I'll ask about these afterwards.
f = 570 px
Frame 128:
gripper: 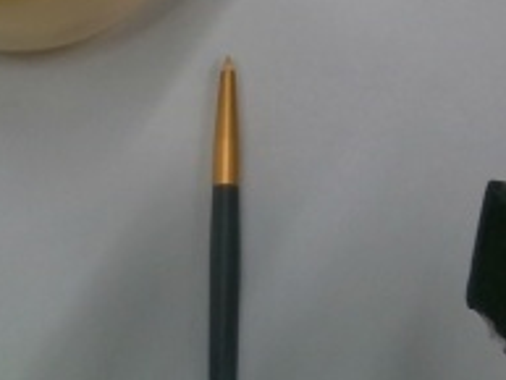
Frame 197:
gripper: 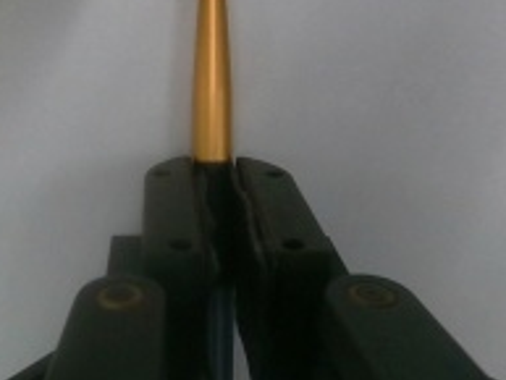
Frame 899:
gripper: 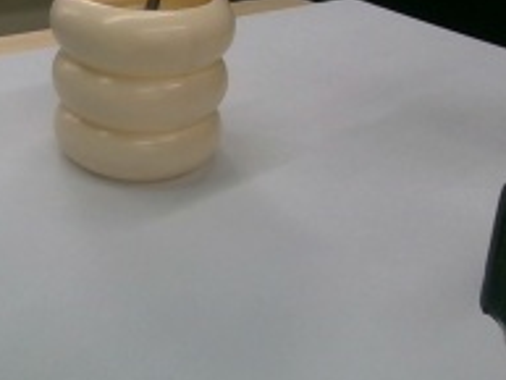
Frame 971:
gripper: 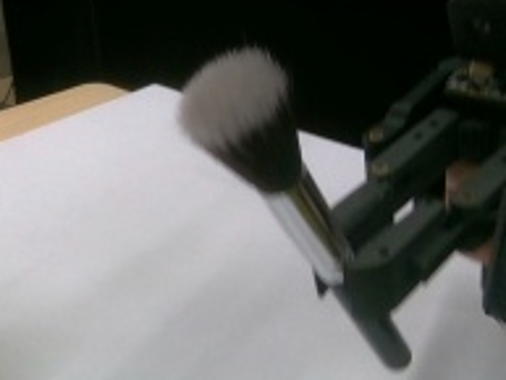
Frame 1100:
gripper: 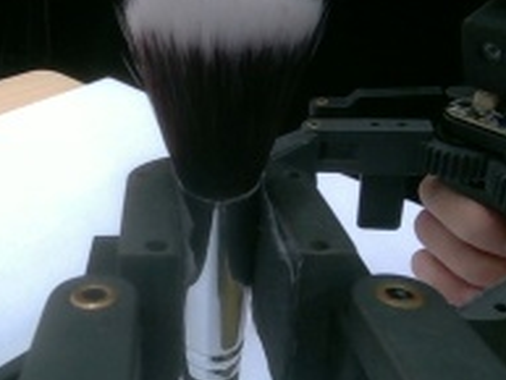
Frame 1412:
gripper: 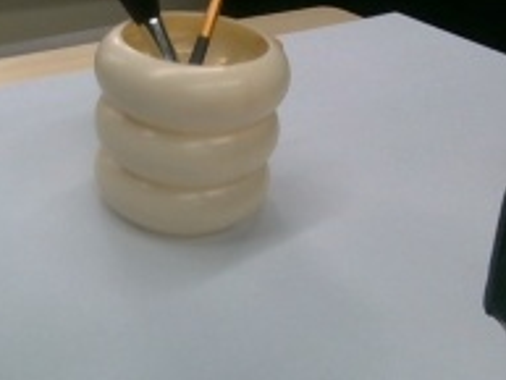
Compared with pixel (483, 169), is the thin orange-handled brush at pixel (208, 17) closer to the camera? yes
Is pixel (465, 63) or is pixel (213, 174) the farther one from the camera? Pixel (465, 63) is further.
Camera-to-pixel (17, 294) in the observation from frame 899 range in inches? 9.3 in or so.
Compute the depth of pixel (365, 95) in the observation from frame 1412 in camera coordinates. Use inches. It's roughly 19.8 in from the lens.
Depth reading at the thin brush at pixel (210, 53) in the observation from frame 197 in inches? The camera is 4.1 in from the thin brush at pixel (210, 53) in the observation from frame 197.
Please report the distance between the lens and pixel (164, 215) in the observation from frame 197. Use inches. The camera is 3.0 in from pixel (164, 215) in the observation from frame 197.
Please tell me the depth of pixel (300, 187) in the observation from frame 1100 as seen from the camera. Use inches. Looks like 3.7 in.
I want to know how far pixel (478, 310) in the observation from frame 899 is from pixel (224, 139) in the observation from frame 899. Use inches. Roughly 7.1 in.
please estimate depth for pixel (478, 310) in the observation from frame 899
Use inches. It's 11.0 in away.
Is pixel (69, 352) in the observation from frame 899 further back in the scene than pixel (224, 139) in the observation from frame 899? no
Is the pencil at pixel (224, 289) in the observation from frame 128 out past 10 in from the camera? no
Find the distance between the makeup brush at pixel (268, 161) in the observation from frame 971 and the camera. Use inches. About 5.1 in from the camera.
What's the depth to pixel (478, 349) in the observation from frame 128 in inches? Maybe 6.2 in.
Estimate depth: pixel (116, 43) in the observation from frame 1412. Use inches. I'd estimate 10.8 in.
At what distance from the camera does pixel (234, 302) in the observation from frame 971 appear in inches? 13.9 in or so.
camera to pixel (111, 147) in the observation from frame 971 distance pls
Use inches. About 20.3 in from the camera.
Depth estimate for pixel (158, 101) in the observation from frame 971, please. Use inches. Its depth is about 25.0 in.
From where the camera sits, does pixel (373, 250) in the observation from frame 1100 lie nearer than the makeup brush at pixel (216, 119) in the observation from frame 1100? no
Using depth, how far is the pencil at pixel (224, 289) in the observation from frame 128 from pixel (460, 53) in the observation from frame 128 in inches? About 4.0 in.
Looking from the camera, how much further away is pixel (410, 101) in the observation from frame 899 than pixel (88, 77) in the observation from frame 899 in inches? That's about 7.6 in.
